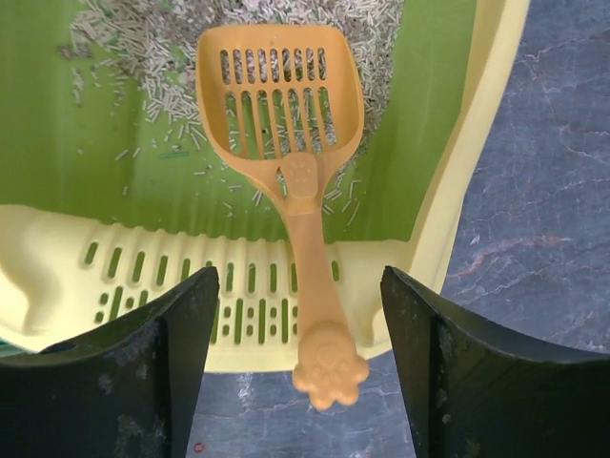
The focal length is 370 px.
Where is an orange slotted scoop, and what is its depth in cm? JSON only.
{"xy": [274, 83], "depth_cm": 26.0}
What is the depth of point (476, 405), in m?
0.07
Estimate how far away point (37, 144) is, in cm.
23.6
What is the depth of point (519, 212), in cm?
33.3
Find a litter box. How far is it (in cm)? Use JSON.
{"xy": [91, 248], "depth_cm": 19.2}
